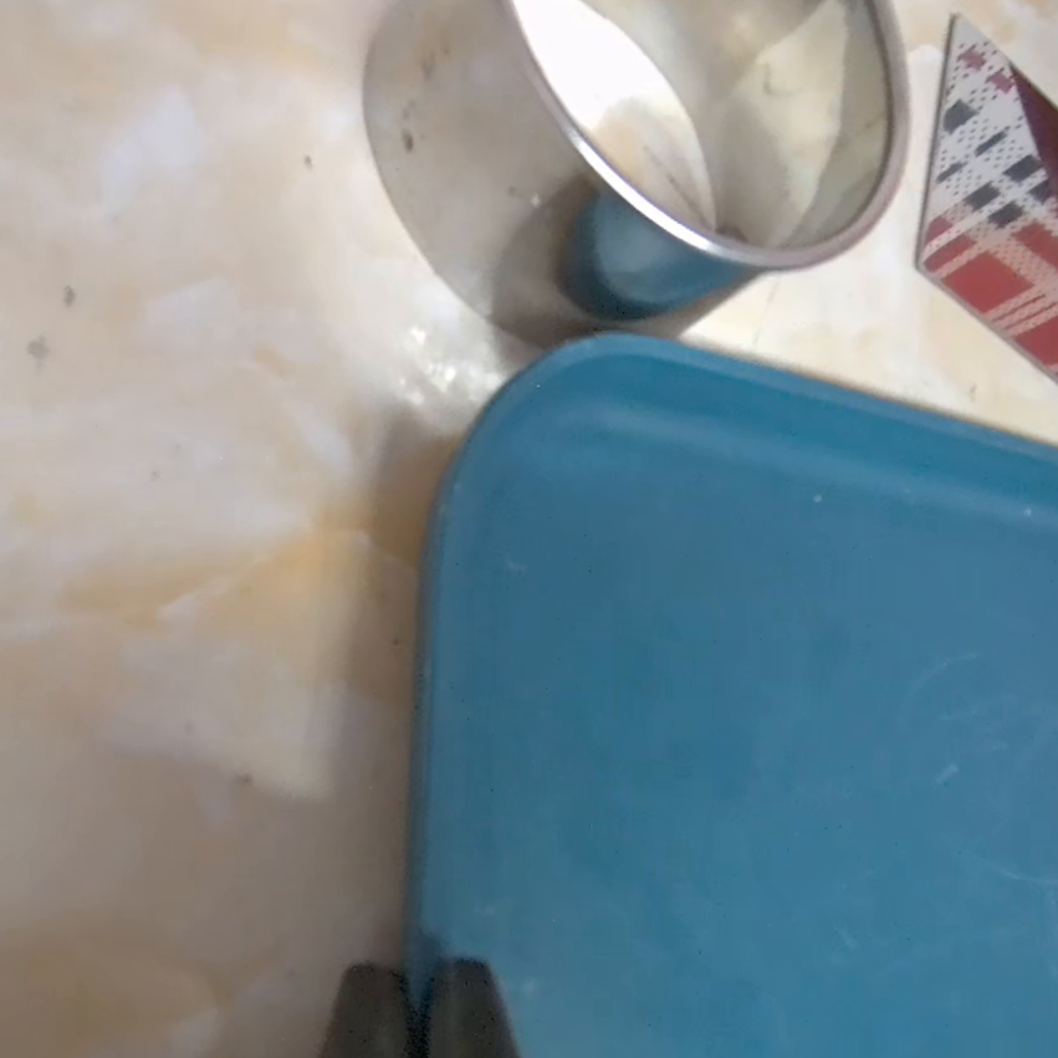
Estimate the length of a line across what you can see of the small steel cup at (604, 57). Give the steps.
Actual size ≈ 7.8 cm
Endpoints: (366, 104), (888, 1)
Size in the image = √((888 - 366)² + (104 - 1)²) = 532 px
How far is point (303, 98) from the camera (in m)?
0.121
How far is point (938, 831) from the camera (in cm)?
13.1
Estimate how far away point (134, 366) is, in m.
0.104
